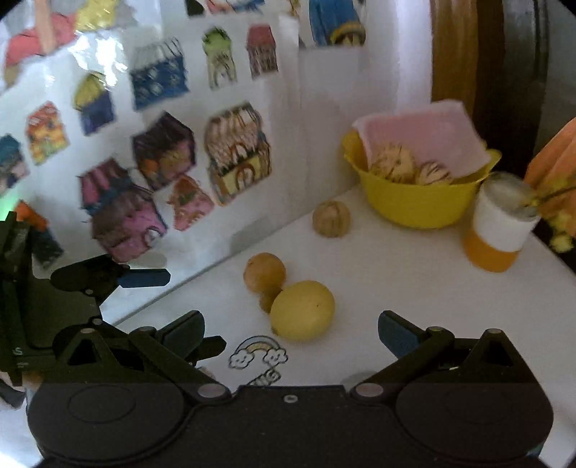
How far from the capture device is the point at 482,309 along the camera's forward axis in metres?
0.24

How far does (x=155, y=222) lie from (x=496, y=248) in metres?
0.38

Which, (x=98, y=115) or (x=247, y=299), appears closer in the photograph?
(x=98, y=115)

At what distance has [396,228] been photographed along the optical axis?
35.1 cm

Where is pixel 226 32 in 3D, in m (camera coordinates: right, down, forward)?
(-0.062, -0.209, 0.196)

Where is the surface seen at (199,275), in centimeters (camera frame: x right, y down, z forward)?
(-11.8, 3.7, 33.8)

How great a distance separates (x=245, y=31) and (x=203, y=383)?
293 mm

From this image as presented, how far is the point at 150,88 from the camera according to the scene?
18.1 cm

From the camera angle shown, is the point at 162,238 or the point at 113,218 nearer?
the point at 113,218

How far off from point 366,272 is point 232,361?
179 mm

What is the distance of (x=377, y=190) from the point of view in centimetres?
30.6

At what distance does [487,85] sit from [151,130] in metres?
0.50

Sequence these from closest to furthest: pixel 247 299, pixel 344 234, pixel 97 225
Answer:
pixel 97 225 → pixel 247 299 → pixel 344 234

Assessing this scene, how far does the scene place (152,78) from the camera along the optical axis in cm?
17.7

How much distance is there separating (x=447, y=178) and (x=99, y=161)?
349mm

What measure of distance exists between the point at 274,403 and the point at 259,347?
0.21 metres

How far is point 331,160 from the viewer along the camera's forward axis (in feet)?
1.24

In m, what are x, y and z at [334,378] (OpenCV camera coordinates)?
(0.040, 0.119, 0.222)

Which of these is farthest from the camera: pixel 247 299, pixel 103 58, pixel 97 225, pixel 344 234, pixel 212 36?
pixel 344 234

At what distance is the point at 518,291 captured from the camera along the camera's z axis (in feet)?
0.80

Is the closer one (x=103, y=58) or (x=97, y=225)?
(x=103, y=58)

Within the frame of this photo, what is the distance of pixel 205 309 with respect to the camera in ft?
0.97

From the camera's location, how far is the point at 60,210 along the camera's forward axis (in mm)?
182
